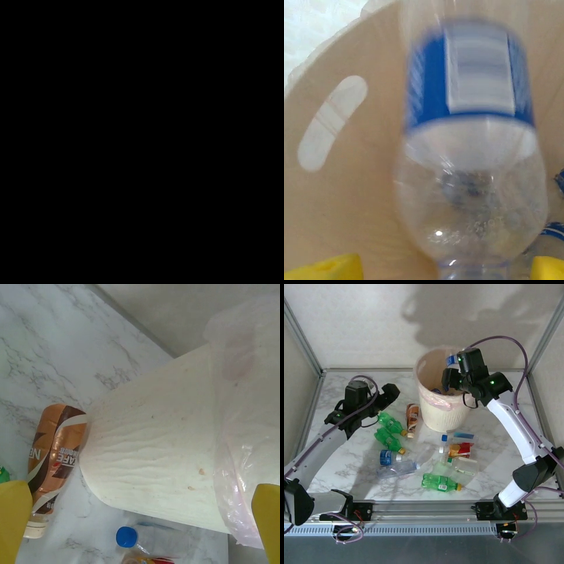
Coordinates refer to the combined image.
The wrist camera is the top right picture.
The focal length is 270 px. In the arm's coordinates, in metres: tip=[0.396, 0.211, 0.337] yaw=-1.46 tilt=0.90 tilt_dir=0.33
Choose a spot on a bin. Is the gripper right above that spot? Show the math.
Bin: pixel (303, 225)
Spot straight below the gripper: (452, 270)
Error right in the image ~ -0.123 m
Error up in the image ~ 0.035 m
Image right, in the arm's axes = (cos(yaw), sin(yaw)) = (cos(-1.46), sin(-1.46)) = (0.111, -0.994)
Image up, in the arm's axes = (-sin(yaw), cos(yaw)) = (0.994, 0.111)
Move = error right * image right + error up * image up = -0.123 * (0.111, -0.994) + 0.035 * (0.994, 0.111) = (0.021, 0.126) m
Goal = tip + move = (0.396, 0.211) + (0.021, 0.126) = (0.417, 0.337) m
Length of the move = sqrt(0.021**2 + 0.126**2) = 0.128 m
Lined up (within 0.02 m)? 0.128 >= 0.02, so no
